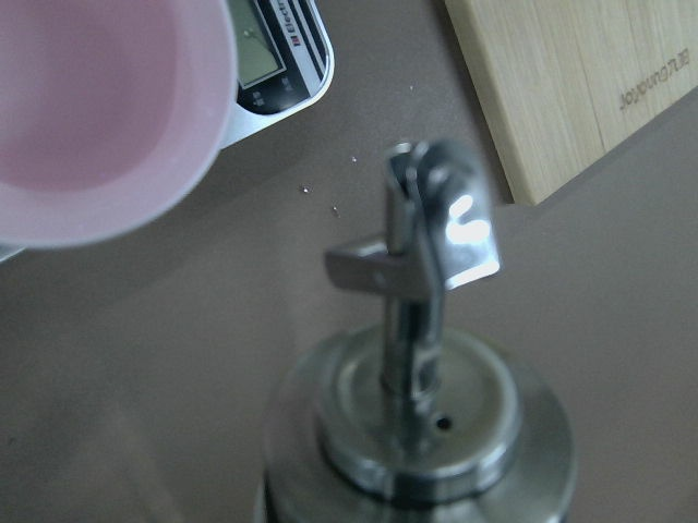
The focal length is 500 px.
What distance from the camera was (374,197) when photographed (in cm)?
27.1

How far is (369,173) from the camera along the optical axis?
0.27 m

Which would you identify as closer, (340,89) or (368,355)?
(368,355)

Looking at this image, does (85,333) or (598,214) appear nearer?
(85,333)

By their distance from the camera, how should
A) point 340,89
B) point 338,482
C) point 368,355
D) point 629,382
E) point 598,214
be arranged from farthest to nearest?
point 629,382
point 598,214
point 340,89
point 368,355
point 338,482

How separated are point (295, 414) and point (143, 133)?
9.6 centimetres

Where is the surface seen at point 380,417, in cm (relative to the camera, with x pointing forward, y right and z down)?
(12.8, 0.8, 4.0)

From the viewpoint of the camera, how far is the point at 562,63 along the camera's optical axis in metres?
0.29

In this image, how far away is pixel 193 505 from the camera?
26.4 centimetres

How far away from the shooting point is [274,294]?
0.847 feet

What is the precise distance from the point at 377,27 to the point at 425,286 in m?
0.19

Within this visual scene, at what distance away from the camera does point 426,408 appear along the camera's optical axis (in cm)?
12.9

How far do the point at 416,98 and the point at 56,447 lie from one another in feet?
0.80

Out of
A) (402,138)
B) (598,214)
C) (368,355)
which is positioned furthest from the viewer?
(598,214)

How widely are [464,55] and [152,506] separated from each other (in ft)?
0.94

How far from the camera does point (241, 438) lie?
0.880 feet

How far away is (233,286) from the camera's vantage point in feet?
0.81

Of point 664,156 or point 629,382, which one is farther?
point 629,382

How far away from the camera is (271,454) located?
13.2cm

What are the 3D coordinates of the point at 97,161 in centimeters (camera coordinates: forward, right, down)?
(15.7, -7.8, -3.1)

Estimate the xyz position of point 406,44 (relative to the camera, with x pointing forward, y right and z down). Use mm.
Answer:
(259, 29, -111)

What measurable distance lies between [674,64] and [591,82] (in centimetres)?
7.6

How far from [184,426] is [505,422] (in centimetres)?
18.1
